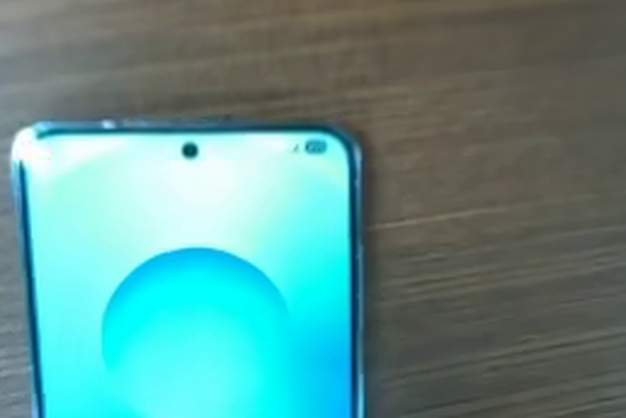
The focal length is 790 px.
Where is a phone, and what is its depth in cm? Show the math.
Position in the image: (192, 222)
Edge pixels: (35, 386), (362, 382)
Apparent span = sqrt((362 - 35)**2 + (386 - 382)**2) = 327 px
Real span ~ 7.0 cm
Distance from the camera = focal length * real span / apparent span = 790 * 7.0 / 327 = 16.9 cm
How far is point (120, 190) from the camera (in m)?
0.162
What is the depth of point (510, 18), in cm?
17.8
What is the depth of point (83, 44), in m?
0.165
